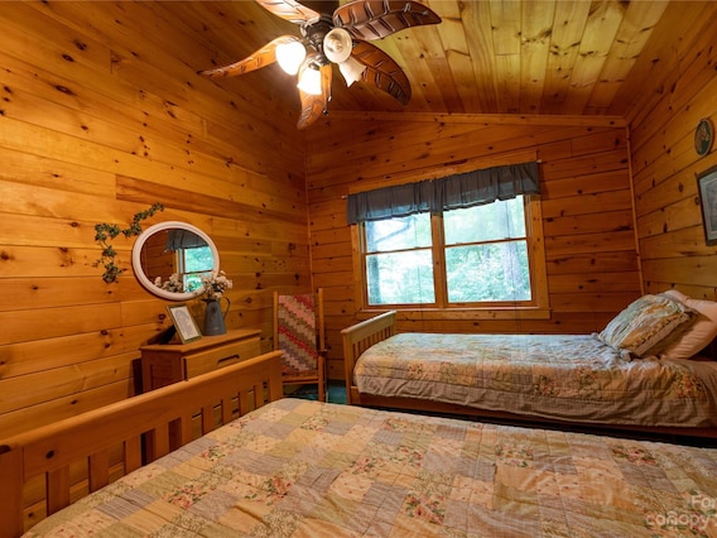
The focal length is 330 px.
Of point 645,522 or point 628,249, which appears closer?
point 645,522

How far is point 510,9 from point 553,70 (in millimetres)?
778

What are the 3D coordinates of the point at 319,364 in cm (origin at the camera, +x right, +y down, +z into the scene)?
(-35, 86, 301)

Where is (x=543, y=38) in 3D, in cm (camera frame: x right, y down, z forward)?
(109, -136, 199)

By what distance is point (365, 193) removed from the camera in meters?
3.69

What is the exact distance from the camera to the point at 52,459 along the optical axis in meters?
0.88

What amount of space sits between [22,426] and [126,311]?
2.38 feet

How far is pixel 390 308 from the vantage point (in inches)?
144

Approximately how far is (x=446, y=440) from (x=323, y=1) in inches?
96.0

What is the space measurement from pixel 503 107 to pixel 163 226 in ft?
9.94

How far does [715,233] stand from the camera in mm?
1793

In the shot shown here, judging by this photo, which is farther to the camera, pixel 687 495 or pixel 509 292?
pixel 509 292

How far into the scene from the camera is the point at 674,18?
1.72 metres

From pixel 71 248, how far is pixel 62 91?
894 mm

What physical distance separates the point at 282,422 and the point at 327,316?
258 centimetres

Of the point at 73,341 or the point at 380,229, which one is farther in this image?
the point at 380,229

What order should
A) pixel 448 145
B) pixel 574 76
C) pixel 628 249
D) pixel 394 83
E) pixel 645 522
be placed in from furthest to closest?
1. pixel 448 145
2. pixel 628 249
3. pixel 574 76
4. pixel 394 83
5. pixel 645 522

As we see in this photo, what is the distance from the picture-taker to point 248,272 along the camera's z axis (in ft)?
10.1

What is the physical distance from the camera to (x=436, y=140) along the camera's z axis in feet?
11.4

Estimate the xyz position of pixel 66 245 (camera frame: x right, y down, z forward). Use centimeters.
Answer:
(-163, -13, 183)

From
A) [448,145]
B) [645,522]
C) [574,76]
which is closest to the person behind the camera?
[645,522]

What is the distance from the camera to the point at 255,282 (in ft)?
10.4

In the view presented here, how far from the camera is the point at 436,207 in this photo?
3.38 meters
